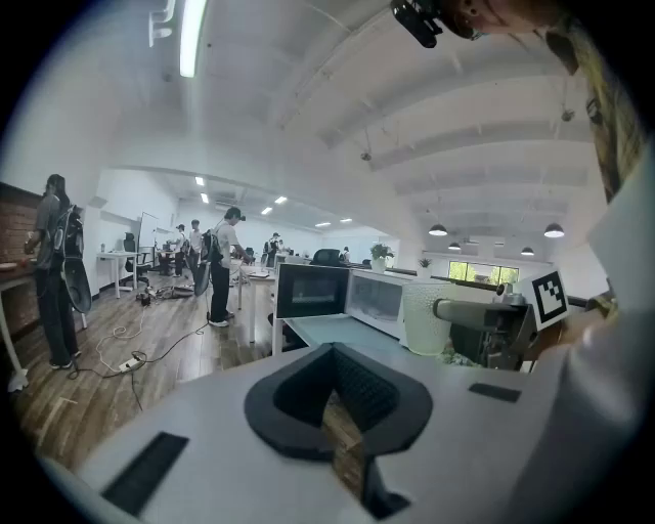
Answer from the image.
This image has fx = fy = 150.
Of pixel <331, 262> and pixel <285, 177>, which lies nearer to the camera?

Pixel <331, 262>.

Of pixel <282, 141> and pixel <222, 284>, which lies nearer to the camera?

Pixel <222, 284>.

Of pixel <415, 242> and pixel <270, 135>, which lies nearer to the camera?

Pixel <270, 135>.

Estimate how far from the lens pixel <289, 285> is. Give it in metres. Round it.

0.6 m.

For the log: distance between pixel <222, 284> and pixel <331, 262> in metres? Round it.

1.4 m.

